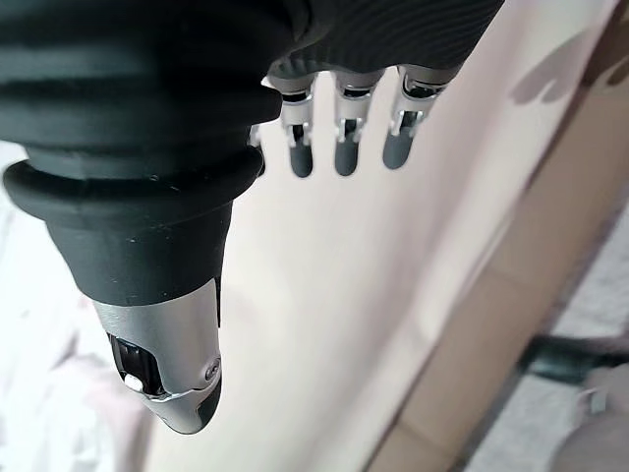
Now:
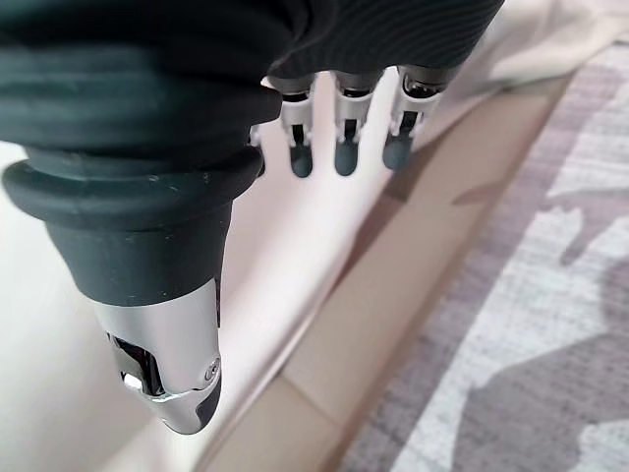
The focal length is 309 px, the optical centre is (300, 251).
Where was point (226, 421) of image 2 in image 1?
[454, 307]
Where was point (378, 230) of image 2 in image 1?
[568, 125]
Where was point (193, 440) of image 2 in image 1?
[438, 322]
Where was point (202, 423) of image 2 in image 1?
on the gripper
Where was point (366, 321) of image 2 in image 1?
[562, 214]
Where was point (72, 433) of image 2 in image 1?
[380, 326]
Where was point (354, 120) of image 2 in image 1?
on the gripper
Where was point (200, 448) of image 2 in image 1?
[440, 327]
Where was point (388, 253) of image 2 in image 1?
[580, 146]
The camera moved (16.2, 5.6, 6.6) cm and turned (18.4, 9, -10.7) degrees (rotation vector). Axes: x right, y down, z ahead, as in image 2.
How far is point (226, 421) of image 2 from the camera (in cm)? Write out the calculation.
Same point in image 1: (454, 307)
Lens distortion: small
Without the rotation = (454, 307) rotated by (-18.4, -9, 10.7) degrees = (390, 439)
Shift in x = 390 - 226 = 164 px
Pixels from centre = 390 - 300 = 90 px
Depth = (focal length · move right - pixels from centre · move ahead) / shift = (309 · 16.2 - 90 · 6.6) / 164 = (5005.8 - 594) / 164 = 4411.8 / 164 = 26.9 cm
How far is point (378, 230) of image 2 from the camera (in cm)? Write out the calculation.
Same point in image 1: (568, 125)
Lens distortion: small
Without the rotation = (568, 125) rotated by (-18.4, -9, 10.7) degrees = (490, 277)
Shift in x = 490 - 378 = 112 px
Pixels from centre = 490 - 300 = 190 px
Depth = (focal length · move right - pixels from centre · move ahead) / shift = (309 · 16.2 - 190 · 6.6) / 112 = (5005.8 - 1254) / 112 = 3751.8 / 112 = 33.5 cm
